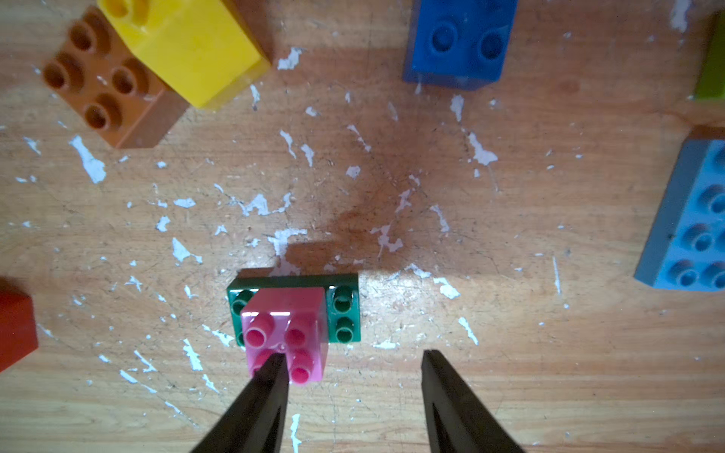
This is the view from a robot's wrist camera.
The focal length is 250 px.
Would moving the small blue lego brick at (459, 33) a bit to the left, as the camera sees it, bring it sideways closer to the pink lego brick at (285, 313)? yes
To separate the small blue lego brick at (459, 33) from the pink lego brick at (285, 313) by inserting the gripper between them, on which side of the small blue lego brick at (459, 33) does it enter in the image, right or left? left
